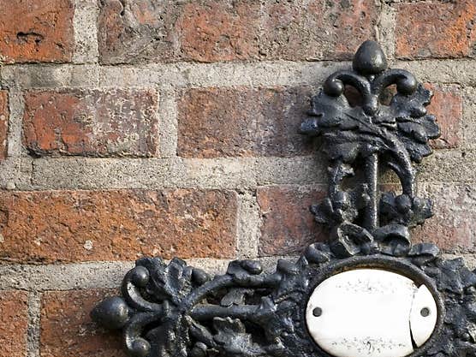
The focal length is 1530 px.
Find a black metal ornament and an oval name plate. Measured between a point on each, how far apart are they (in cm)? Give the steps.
Black metal ornament: pixel (374, 242), depth ≈ 125.2 cm
Oval name plate: pixel (371, 316), depth ≈ 123.9 cm
Difference across the image ≈ 6.0 cm
Depth difference = 125.2 − 123.9 = 1.3 cm
Total distance = √(difference across the image² + depth difference²) = √(6.0² + 1.3²) = 6.1 cm
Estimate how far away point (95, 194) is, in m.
1.28
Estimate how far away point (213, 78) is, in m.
1.30
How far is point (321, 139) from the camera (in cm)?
128.8
